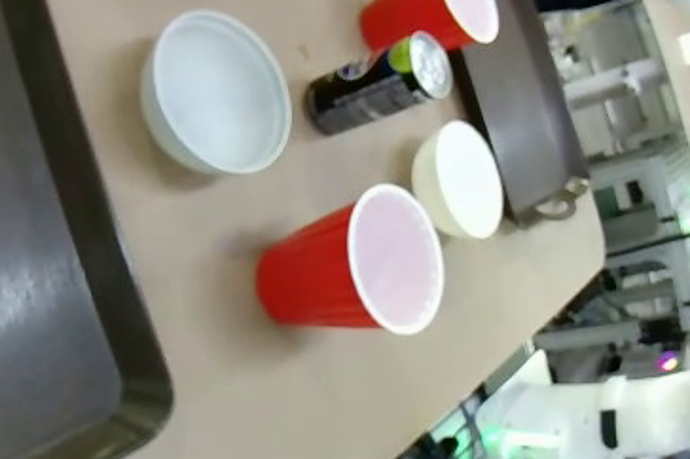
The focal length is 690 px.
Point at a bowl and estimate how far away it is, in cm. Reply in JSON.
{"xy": [215, 90], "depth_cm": 47.7}
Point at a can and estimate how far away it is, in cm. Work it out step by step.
Position in the image: (370, 90)
Endpoints: (368, 57), (388, 116)
Apparent size = √((388 − 368)² + (116 − 57)²) = 62 px
Physical size ≈ 4.9 cm
Depth = focal length × physical size / apparent size = 690 × 4.9 / 62 = 54.5 cm
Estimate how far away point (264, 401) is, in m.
0.485
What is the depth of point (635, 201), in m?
2.452
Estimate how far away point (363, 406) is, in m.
0.554
